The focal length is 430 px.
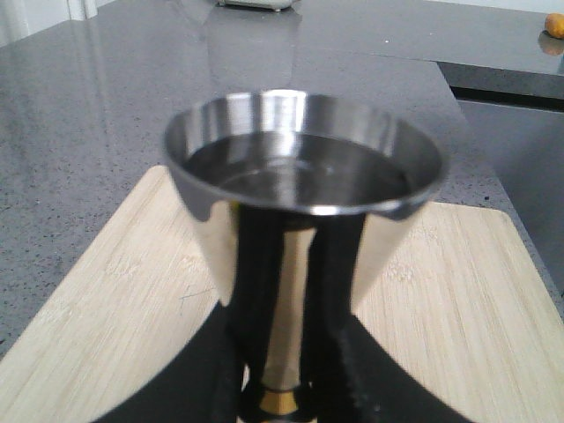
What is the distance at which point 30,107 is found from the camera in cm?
46.0

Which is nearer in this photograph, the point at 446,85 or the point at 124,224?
the point at 124,224

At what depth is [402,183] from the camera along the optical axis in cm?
9.8

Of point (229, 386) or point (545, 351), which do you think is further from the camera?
point (545, 351)

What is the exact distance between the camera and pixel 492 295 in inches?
10.13

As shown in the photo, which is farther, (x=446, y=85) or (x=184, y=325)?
(x=446, y=85)

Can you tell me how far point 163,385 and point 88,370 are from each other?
0.522 ft

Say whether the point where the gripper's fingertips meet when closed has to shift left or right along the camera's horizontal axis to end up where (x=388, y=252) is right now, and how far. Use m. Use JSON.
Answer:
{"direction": "right", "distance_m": 0.018}

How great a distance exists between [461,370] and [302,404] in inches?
6.86

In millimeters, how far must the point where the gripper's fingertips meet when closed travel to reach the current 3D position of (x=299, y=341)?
38

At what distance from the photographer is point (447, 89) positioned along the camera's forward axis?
614 millimetres

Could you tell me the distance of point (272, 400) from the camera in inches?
3.41

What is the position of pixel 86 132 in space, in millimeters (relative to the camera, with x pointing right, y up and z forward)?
(-189, 59, 422)

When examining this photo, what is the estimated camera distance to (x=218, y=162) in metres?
0.102

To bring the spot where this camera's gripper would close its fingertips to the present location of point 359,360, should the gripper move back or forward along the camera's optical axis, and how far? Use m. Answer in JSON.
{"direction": "back", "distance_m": 0.039}

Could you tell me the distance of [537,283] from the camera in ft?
0.884

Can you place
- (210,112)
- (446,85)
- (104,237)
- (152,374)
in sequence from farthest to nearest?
1. (446,85)
2. (104,237)
3. (152,374)
4. (210,112)

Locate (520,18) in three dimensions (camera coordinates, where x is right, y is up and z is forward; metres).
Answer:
(0.585, 0.430, 1.078)

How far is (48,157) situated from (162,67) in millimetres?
257

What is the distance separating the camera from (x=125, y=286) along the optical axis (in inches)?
9.47

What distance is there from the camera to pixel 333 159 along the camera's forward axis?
110mm

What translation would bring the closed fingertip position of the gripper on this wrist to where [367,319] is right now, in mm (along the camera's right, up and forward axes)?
(46, -35, 119)

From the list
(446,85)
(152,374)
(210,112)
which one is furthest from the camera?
(446,85)

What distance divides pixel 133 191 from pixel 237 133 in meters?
0.230

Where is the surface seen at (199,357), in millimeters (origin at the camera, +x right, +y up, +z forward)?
(-14, -28, 75)

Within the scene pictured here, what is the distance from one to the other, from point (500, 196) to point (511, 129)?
467 millimetres

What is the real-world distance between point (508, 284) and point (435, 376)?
3.60 inches
